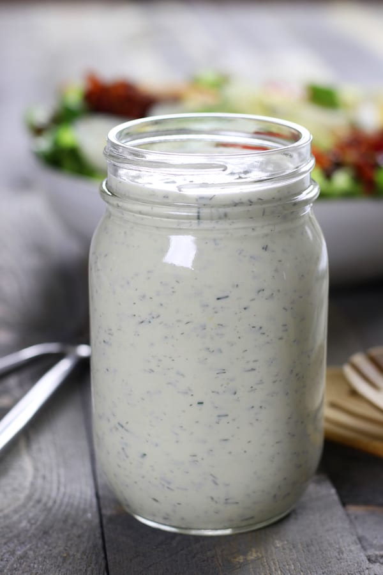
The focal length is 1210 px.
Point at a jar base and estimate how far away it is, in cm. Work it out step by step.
Location: (212, 531)
Opposite edges: (135, 518), (292, 510)
Apparent size = √((292 - 135)² + (518 - 510)²) = 157 px
True size ≈ 5.4 cm
Distance from the camera = focal length · true size / apparent size = 1210 · 5.4 / 157 = 41.6 cm
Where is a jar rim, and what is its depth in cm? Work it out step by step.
Location: (141, 127)
Opposite edges: (108, 138), (309, 135)
Apparent size = √((309 - 108)² + (138 - 135)²) = 201 px
True size ≈ 6.9 cm
Distance from the camera = focal length · true size / apparent size = 1210 · 6.9 / 201 = 41.5 cm
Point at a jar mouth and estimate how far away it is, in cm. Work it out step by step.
Location: (208, 159)
Opposite edges: (106, 159), (313, 161)
Apparent size = √((313 - 106)² + (161 - 159)²) = 207 px
True size ≈ 6.7 cm
Distance from the camera = focal length · true size / apparent size = 1210 · 6.7 / 207 = 39.2 cm
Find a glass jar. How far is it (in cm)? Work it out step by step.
Location: (208, 321)
Opposite edges: (208, 114), (208, 532)
Apparent size = 532 - 114 = 418 px
True size ≈ 13.6 cm
Distance from the camera = focal length · true size / apparent size = 1210 · 13.6 / 418 = 39.4 cm
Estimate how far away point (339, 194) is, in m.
0.599
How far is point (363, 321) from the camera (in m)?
0.589
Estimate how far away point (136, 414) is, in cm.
40.3
